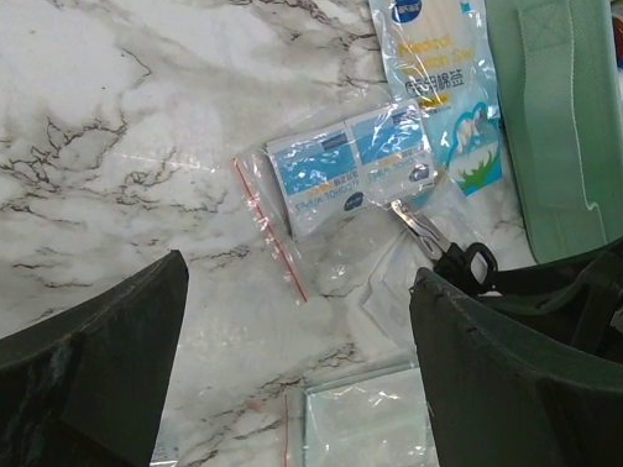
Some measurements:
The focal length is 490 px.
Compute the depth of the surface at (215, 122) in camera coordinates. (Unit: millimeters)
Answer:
231 mm
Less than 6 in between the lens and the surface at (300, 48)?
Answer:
No
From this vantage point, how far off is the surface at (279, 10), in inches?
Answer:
9.8 in
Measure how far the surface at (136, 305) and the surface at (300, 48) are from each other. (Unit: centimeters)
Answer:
18.3 cm
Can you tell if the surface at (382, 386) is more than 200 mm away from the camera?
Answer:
Yes
